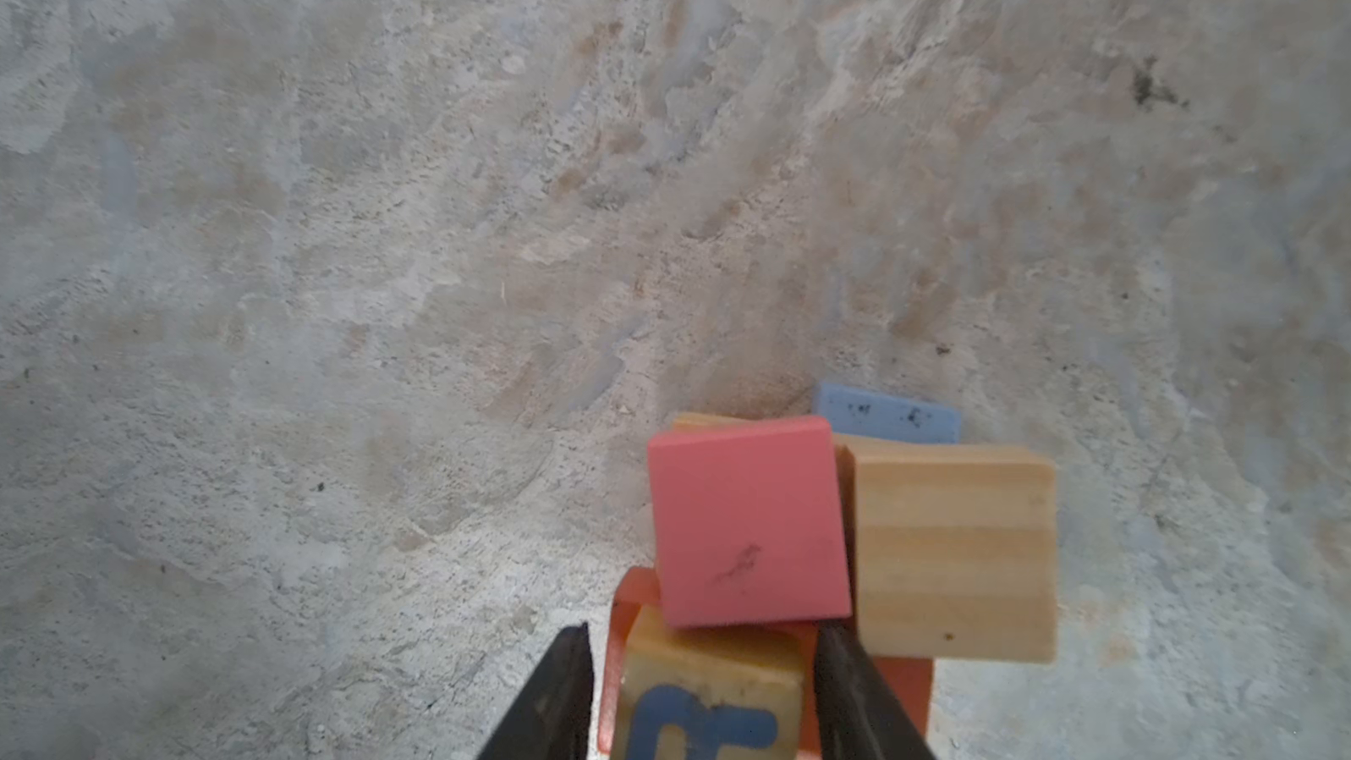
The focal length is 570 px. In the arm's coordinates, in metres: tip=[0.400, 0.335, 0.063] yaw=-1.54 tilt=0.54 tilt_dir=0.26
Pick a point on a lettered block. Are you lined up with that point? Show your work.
Lettered block: pixel (711, 694)
Where the gripper would land: (694, 662)
Gap right in the picture: about 0.003 m
Gap up in the picture: about -0.002 m
Picture right, in the arm's axes = (cos(yaw), sin(yaw)) = (cos(-1.54), sin(-1.54)) = (0.031, -1.000)
Picture up, in the arm's axes = (-sin(yaw), cos(yaw)) = (1.000, 0.031)
Move = gap right * picture right + gap up * picture up = 0.003 * (0.031, -1.000) + (-0.002) * (1.000, 0.031) = (-0.002, -0.003) m
Goal = tip + move = (0.400, 0.335) + (-0.002, -0.003) = (0.398, 0.332) m
Distance to move = sqrt((-0.002)^2 + (-0.003)^2) = 0.004 m
Lined up (within 0.02 m)? 0.004 < 0.02, so yes
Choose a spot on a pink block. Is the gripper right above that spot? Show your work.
Pink block: pixel (744, 482)
Where the gripper would land: (694, 662)
Gap right in the picture: about 0.008 m
Gap up in the picture: about 0.028 m
Picture right, in the arm's axes = (cos(yaw), sin(yaw)) = (cos(-1.54), sin(-1.54)) = (0.031, -1.000)
Picture up, in the arm's axes = (-sin(yaw), cos(yaw)) = (1.000, 0.031)
Move = gap right * picture right + gap up * picture up = 0.008 * (0.031, -1.000) + 0.028 * (1.000, 0.031) = (0.028, -0.007) m
Goal = tip + move = (0.400, 0.335) + (0.028, -0.007) = (0.428, 0.328) m
Distance to move = sqrt(0.028^2 + (-0.007)^2) = 0.029 m
Lined up (within 0.02 m)? 0.029 >= 0.02, so no
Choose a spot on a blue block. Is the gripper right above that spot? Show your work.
Blue block: pixel (863, 412)
Where the gripper would land: (694, 662)
Gap right in the picture: about 0.031 m
Gap up in the picture: about 0.037 m
Picture right, in the arm's axes = (cos(yaw), sin(yaw)) = (cos(-1.54), sin(-1.54)) = (0.031, -1.000)
Picture up, in the arm's axes = (-sin(yaw), cos(yaw)) = (1.000, 0.031)
Move = gap right * picture right + gap up * picture up = 0.031 * (0.031, -1.000) + 0.037 * (1.000, 0.031) = (0.038, -0.030) m
Goal = tip + move = (0.400, 0.335) + (0.038, -0.030) = (0.438, 0.305) m
Distance to move = sqrt(0.038^2 + (-0.030)^2) = 0.048 m
Lined up (within 0.02 m)? 0.048 >= 0.02, so no
